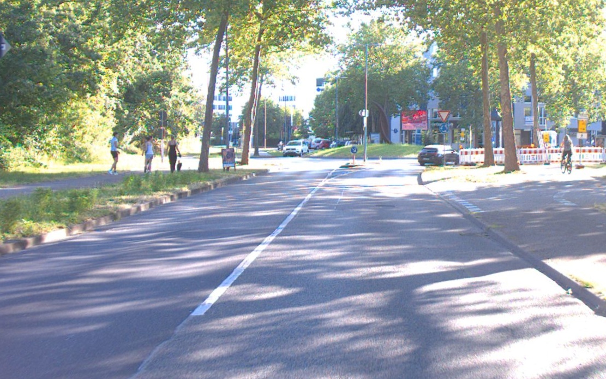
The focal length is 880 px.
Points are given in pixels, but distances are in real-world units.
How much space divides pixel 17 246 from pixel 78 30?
4525 cm

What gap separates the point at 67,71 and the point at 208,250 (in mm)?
45088

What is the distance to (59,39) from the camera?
5385cm

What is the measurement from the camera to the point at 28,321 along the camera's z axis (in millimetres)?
7596

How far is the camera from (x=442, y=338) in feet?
22.5

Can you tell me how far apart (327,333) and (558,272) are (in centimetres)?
462

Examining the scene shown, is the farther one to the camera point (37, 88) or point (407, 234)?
point (37, 88)

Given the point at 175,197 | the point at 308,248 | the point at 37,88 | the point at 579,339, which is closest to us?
the point at 579,339

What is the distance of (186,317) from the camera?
7.69 m

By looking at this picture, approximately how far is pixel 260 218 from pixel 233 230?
2276mm

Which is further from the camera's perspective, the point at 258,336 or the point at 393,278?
the point at 393,278

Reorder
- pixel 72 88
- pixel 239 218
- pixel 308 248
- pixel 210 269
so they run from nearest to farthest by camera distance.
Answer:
1. pixel 210 269
2. pixel 308 248
3. pixel 239 218
4. pixel 72 88

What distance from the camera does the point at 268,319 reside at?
7566mm

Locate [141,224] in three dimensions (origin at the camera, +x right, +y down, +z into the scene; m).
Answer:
(-3.04, 0.62, 17.09)

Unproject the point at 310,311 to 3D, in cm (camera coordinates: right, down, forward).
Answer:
(7, 104, 799)

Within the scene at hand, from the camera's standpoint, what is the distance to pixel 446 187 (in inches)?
1202

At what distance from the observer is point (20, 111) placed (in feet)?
146

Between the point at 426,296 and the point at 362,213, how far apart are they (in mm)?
10444

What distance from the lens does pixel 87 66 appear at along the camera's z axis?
6159 cm

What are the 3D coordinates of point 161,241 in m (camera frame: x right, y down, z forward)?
(-2.13, 0.74, 13.67)

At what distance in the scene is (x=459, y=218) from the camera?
1850 cm

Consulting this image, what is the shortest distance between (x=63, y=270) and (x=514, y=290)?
214 inches

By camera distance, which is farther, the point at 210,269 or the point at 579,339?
the point at 210,269
